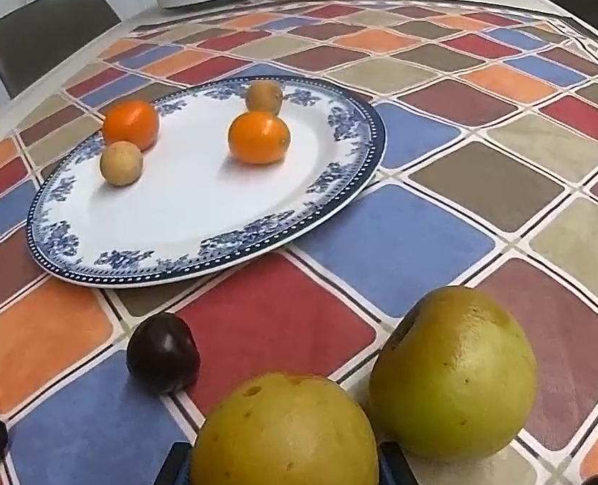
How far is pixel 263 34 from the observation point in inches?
19.13

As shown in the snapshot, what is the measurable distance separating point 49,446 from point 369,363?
12.6 cm

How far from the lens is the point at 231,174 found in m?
0.244

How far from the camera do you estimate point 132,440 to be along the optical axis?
13.5 cm

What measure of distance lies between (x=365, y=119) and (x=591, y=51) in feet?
1.309

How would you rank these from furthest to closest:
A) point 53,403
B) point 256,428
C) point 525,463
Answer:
point 53,403, point 525,463, point 256,428

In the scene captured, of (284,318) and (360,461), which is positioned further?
(284,318)

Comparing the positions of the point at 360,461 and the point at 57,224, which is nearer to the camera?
the point at 360,461

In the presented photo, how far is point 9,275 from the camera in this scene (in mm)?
218

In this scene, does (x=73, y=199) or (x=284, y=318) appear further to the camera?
(x=73, y=199)

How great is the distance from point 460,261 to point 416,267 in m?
0.020

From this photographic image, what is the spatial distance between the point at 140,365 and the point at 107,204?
135mm

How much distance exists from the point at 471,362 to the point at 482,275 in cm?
8.5

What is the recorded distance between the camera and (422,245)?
0.189m

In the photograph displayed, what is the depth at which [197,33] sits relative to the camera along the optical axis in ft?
1.826

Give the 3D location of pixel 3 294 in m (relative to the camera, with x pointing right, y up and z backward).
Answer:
(-0.164, -0.021, -0.206)

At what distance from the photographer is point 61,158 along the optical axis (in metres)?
0.320

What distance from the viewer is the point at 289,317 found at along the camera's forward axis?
0.551 feet

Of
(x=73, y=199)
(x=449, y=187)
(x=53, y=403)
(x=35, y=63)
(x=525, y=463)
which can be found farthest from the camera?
(x=35, y=63)

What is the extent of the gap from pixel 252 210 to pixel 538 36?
18.35 inches

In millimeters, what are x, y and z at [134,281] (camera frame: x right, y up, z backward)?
(-68, -14, -175)

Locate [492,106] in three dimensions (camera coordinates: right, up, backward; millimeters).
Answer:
(138, 104, -291)

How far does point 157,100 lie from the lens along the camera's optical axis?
330 millimetres
